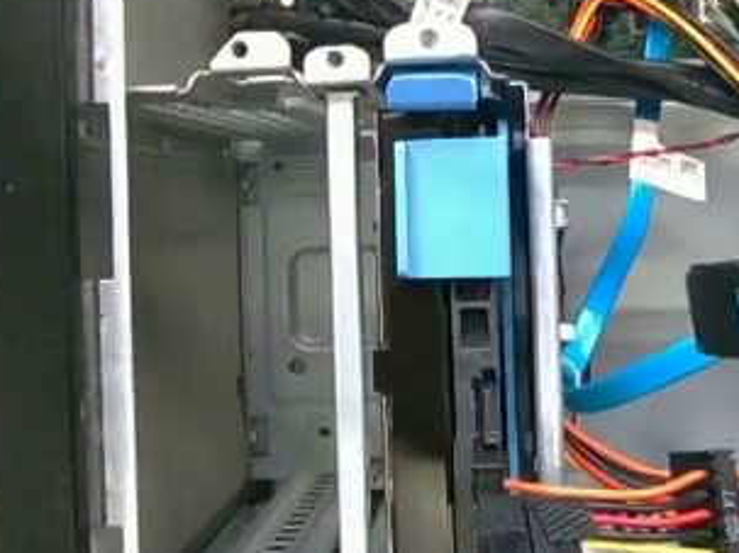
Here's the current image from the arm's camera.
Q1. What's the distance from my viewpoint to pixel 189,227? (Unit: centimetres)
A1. about 29cm

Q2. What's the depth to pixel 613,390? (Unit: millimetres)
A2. about 229mm

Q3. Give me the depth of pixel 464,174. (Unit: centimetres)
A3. about 18cm

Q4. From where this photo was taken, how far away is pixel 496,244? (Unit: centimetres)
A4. about 18cm

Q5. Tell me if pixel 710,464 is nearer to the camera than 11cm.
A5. no

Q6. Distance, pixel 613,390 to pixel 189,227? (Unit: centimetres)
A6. about 13cm

